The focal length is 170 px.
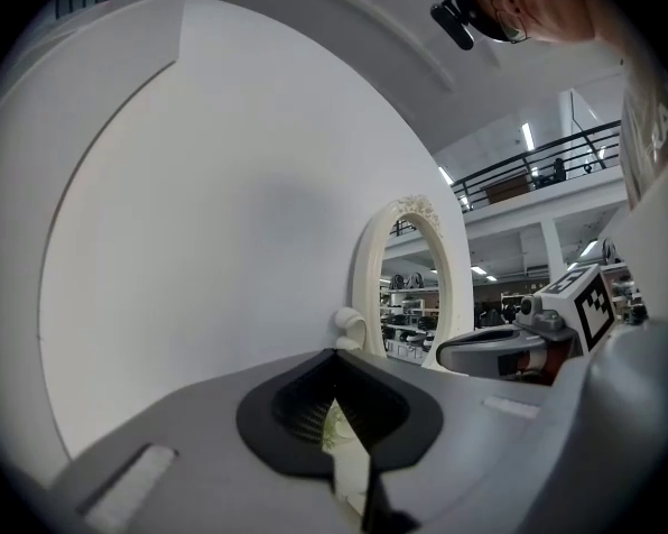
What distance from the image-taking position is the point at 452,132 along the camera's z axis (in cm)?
284.5

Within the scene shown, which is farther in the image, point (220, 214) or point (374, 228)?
point (374, 228)

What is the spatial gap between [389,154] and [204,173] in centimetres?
71.6

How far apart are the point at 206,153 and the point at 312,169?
0.258m

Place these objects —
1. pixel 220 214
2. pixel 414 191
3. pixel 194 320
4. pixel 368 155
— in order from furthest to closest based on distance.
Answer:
pixel 414 191 → pixel 368 155 → pixel 220 214 → pixel 194 320

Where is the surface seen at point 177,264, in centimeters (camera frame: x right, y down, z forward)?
(-26.7, -0.6, 22.8)

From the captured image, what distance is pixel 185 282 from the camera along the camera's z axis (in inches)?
9.13

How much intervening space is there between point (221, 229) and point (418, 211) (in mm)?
582

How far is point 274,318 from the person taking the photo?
12.04 inches

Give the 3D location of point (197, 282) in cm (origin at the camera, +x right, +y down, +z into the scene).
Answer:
(-23.4, 2.5, 24.4)

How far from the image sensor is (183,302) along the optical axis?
0.737ft

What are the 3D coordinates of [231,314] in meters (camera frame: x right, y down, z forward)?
(-0.181, 0.084, 0.266)

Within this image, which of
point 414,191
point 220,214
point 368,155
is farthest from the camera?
point 414,191

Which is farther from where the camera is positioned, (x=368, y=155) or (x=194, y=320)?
(x=368, y=155)

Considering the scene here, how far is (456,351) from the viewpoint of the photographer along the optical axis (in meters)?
0.120

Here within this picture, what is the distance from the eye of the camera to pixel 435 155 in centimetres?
357.3

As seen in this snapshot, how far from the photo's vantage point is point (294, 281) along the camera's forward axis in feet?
1.123

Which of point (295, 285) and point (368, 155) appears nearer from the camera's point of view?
point (295, 285)

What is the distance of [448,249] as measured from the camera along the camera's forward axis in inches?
26.02

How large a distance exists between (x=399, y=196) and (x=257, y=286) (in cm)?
60.6

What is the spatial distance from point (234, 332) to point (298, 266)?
0.179 meters

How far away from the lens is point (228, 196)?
292mm

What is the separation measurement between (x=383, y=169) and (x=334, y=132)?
234 millimetres
